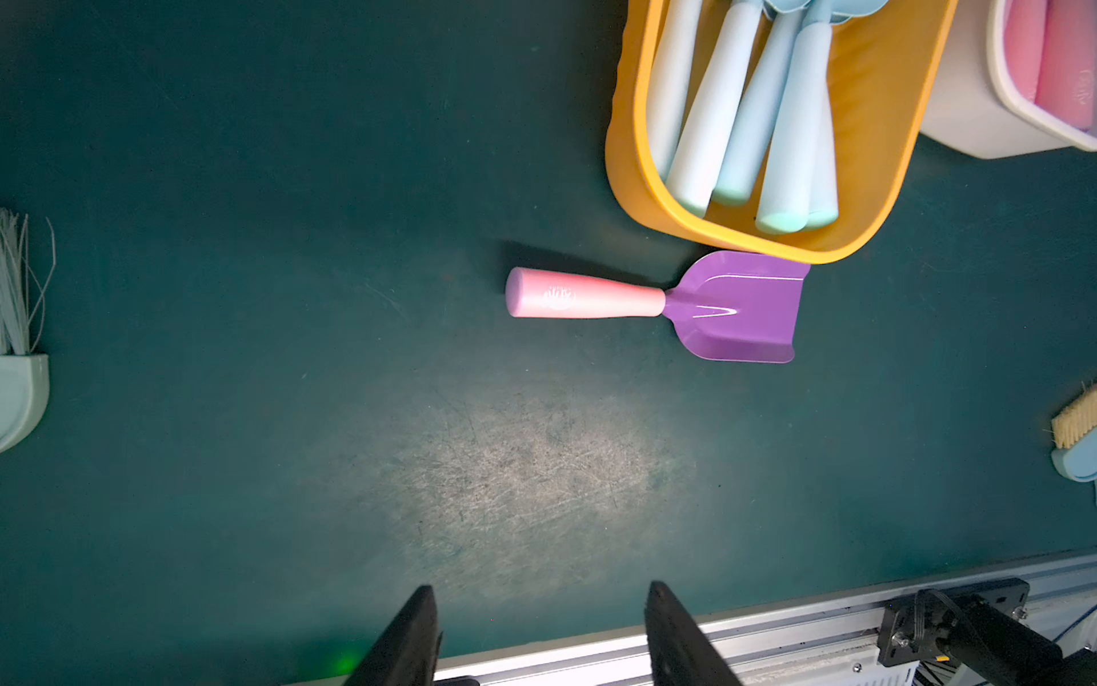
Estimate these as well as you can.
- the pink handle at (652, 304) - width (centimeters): 2.3
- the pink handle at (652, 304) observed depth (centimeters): 24.4
